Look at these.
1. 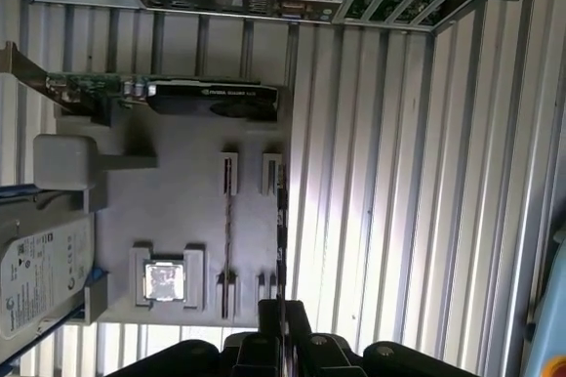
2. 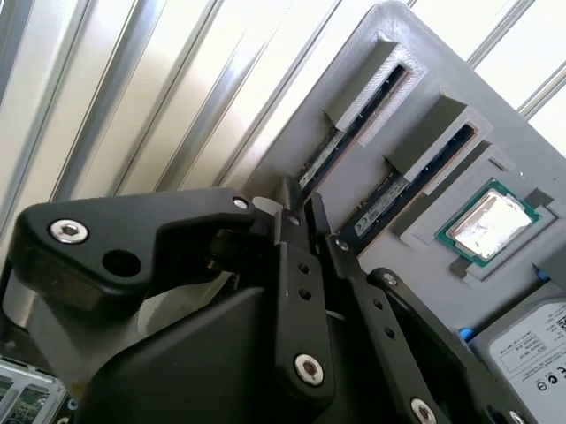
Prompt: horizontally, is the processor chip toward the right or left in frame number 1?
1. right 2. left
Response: 2

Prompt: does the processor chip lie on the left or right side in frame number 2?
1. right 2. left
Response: 1

